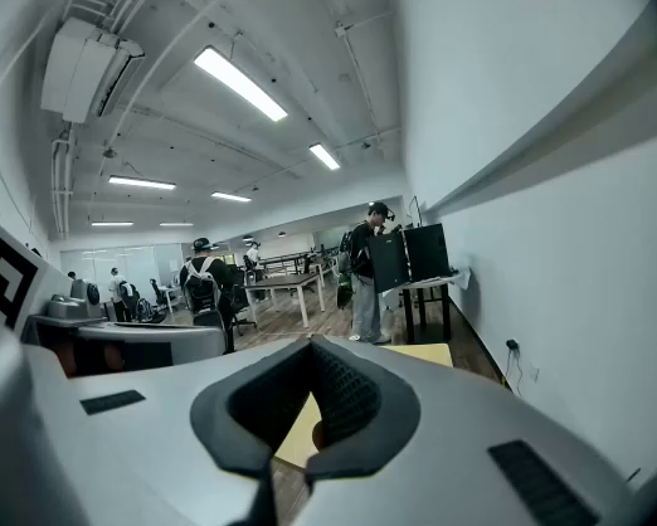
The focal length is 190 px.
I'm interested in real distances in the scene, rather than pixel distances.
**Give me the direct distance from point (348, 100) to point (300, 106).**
I'd say 75cm.

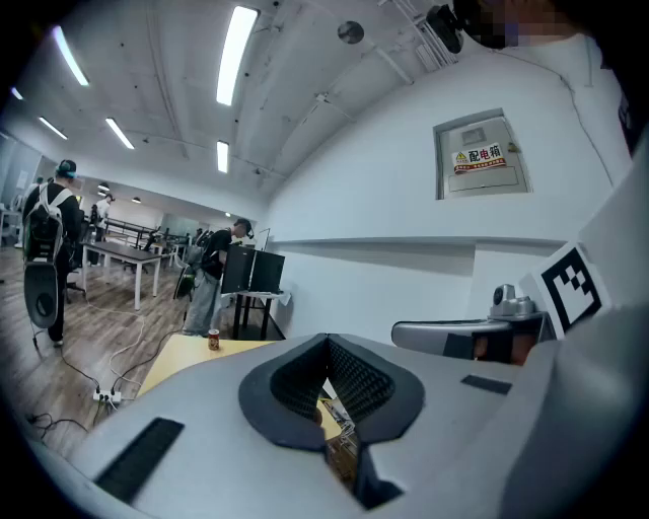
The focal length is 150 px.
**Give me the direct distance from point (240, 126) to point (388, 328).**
I'd say 359cm.

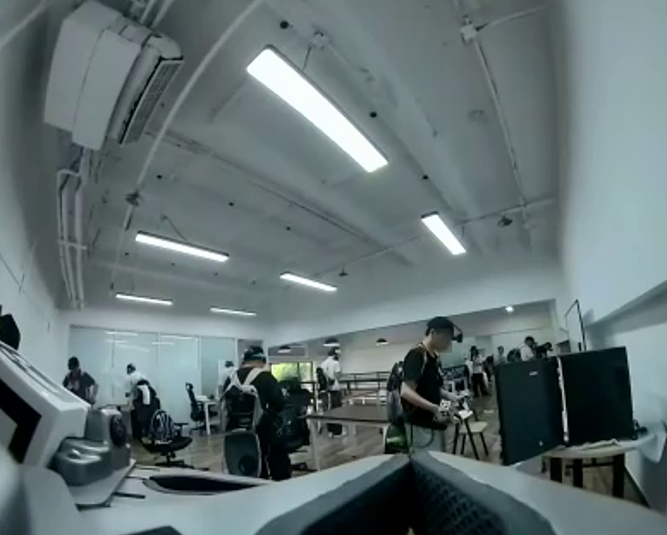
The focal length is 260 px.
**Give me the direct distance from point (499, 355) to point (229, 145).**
I'd say 512cm.

